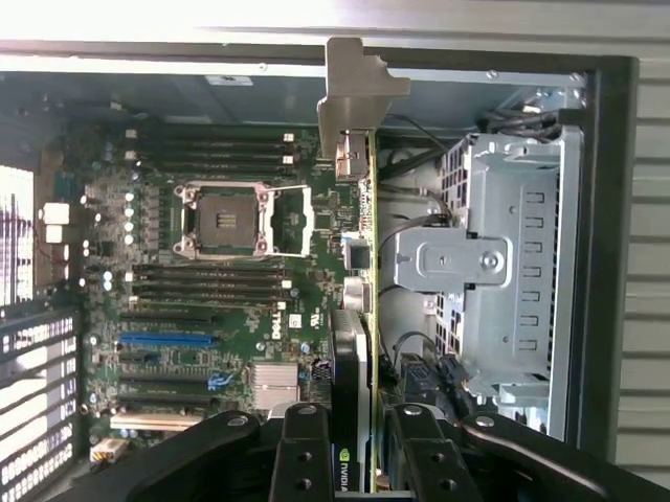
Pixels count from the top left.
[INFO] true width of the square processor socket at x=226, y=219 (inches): 2.3
